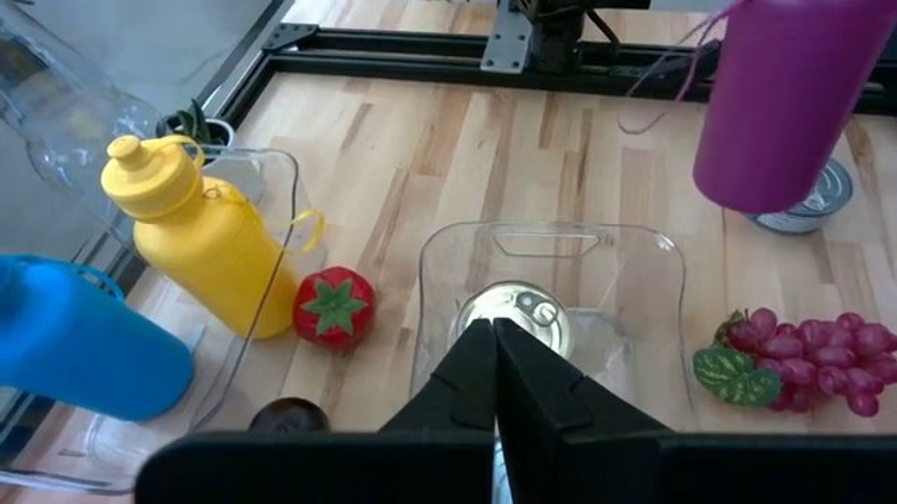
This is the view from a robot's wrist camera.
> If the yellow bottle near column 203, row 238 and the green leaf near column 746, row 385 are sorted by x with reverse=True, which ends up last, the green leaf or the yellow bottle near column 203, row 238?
The yellow bottle.
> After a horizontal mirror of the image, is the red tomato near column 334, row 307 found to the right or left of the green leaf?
Right.
